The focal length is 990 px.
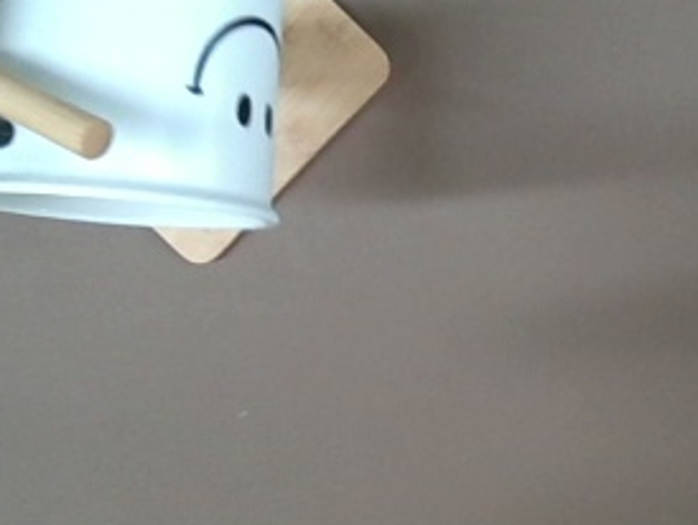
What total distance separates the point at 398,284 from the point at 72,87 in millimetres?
315

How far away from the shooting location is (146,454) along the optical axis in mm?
601

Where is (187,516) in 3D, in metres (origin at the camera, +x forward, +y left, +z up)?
(0.602, 0.095, -0.151)

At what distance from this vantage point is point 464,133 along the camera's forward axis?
54.3 cm

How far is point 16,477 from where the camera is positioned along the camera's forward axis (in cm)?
61.7

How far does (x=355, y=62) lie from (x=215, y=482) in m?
0.26

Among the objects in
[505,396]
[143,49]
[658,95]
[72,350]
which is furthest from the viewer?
[72,350]

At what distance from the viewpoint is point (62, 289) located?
0.59m

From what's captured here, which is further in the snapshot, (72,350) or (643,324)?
(72,350)

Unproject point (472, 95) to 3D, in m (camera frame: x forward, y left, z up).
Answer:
(0.539, -0.069, 0.092)

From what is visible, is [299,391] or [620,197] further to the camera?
[299,391]

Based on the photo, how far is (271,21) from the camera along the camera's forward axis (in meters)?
0.30

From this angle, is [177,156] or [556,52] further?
[556,52]

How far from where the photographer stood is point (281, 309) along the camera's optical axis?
57.4 centimetres

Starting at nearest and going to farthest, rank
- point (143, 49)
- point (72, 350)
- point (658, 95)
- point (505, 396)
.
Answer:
point (143, 49), point (658, 95), point (505, 396), point (72, 350)

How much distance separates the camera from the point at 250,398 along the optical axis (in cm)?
58.5

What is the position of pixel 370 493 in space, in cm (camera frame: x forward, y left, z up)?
(58.1, -1.4, -13.5)

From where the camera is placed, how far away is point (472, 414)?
565 mm

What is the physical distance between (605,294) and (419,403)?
0.406 feet

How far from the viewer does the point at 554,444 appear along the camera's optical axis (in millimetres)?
559

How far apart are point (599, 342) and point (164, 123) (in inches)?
13.49

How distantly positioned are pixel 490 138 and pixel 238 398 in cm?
21.0

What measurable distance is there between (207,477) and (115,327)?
0.10 metres
